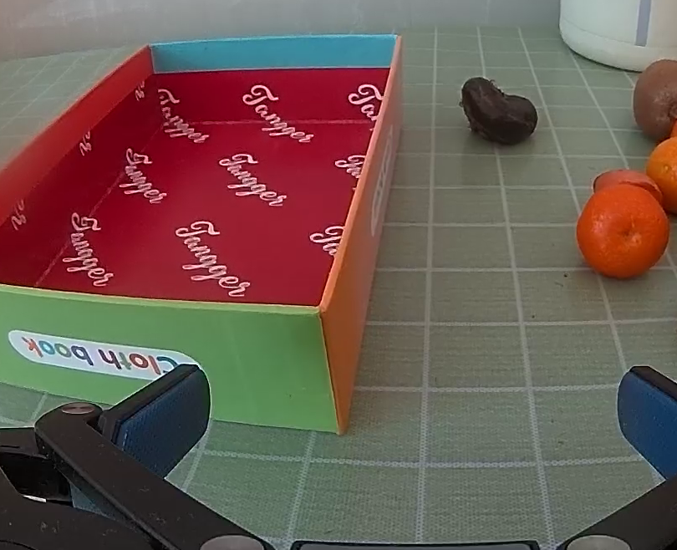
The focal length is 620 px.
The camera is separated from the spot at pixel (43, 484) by 9.0 cm.
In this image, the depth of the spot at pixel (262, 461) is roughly 19.5 cm.
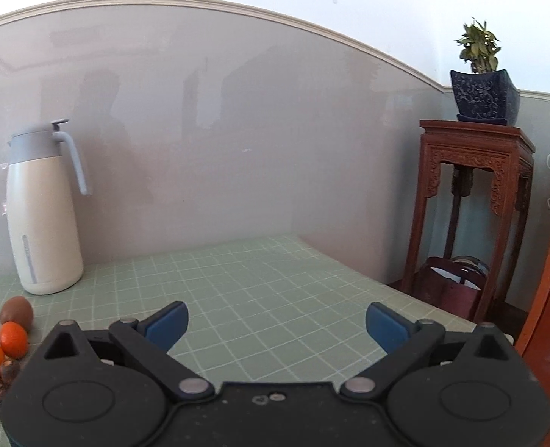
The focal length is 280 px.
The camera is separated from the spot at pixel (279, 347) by 27.1 cm.
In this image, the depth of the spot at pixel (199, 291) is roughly 38.8 cm.
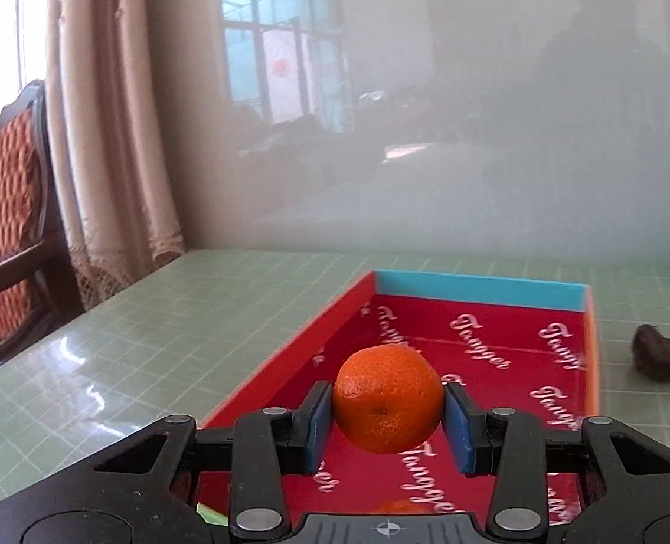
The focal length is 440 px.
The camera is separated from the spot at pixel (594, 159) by 41.3 cm.
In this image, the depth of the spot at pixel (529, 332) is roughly 29.5 cm.
